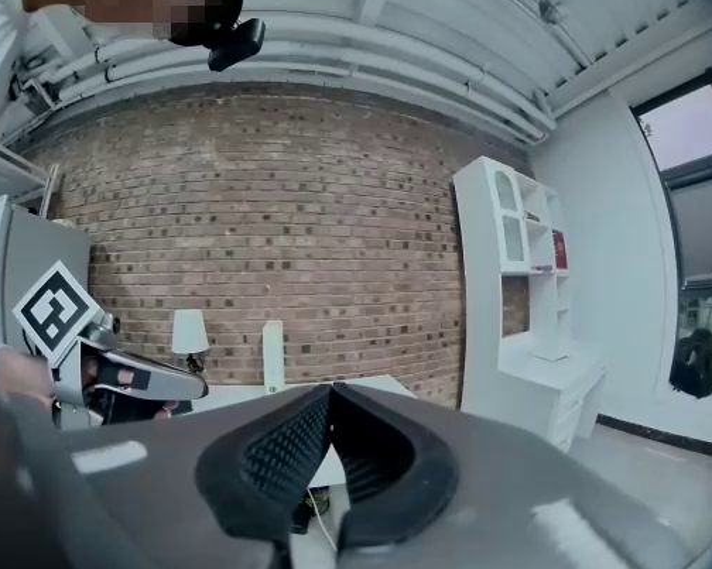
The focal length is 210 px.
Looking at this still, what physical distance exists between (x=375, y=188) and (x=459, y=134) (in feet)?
3.252

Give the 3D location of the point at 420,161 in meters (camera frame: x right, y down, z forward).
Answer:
(0.432, -0.791, 1.250)

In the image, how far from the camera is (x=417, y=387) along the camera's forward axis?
1.177 metres

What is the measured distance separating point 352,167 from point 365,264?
0.562 metres

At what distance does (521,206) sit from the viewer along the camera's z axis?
1077mm

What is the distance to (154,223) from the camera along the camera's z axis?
0.775 m

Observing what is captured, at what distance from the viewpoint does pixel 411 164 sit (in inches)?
48.31

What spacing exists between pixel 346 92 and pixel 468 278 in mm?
1437

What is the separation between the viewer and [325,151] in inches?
41.78

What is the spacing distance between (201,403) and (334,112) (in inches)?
66.80

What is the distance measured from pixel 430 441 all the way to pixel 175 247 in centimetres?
119.4

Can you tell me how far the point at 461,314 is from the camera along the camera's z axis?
128.6cm

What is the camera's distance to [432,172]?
127.5 cm

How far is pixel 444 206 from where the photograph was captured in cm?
128.2

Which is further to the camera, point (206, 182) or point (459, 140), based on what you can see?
point (459, 140)

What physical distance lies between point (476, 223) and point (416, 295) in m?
0.534

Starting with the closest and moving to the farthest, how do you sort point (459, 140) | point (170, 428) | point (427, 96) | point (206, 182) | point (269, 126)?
1. point (170, 428)
2. point (206, 182)
3. point (269, 126)
4. point (427, 96)
5. point (459, 140)

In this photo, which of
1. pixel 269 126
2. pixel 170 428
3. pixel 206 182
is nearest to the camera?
pixel 170 428

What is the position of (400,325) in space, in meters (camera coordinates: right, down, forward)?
(0.244, 0.223, 1.150)

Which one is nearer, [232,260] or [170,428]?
[170,428]

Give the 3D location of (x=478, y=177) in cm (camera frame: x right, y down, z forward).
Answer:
(70.1, -59.3, 105.3)

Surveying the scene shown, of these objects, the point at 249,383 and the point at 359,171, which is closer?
the point at 249,383

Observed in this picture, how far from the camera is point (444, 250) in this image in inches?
49.65
